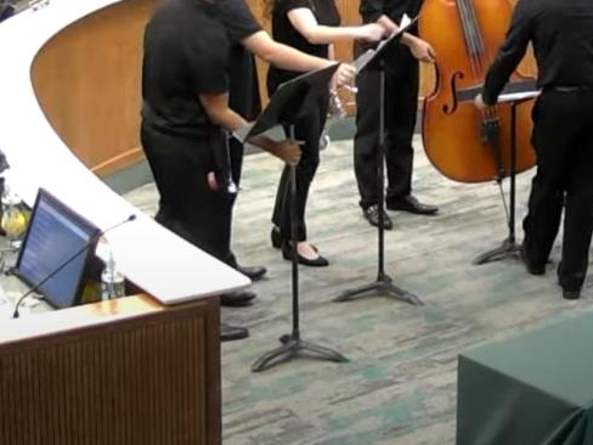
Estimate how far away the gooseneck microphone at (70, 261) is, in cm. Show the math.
Opposite edges: (13, 274), (122, 275)
True size across the view ≈ 29.3 cm
Apparent size = sqrt((122 - 13)^2 + (275 - 274)^2) = 109 px
Focal length ≈ 1760 px
Depth = focal length * true size / apparent size = 1760 * 29.3 / 109 = 473.1 cm
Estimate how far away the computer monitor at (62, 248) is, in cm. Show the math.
Opposite edges: (26, 228), (99, 281)
True size across the view ≈ 24.8 cm
Apparent size = sqrt((99 - 26)^2 + (281 - 228)^2) = 90 px
Depth = focal length * true size / apparent size = 1760 * 24.8 / 90 = 485.0 cm
